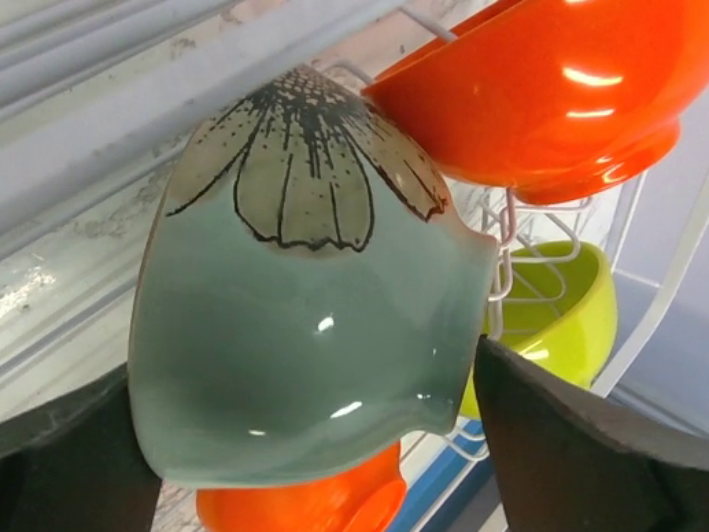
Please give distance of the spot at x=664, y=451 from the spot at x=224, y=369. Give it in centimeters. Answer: 7.0 centimeters
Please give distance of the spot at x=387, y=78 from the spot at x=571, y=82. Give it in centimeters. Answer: 4.6 centimeters
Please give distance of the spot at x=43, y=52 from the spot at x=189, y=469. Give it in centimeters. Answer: 11.2 centimeters
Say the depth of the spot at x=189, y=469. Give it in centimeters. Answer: 9.9 centimeters
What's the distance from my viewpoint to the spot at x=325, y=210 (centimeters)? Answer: 10.3 centimeters
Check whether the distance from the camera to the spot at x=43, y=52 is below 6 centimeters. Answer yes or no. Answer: no
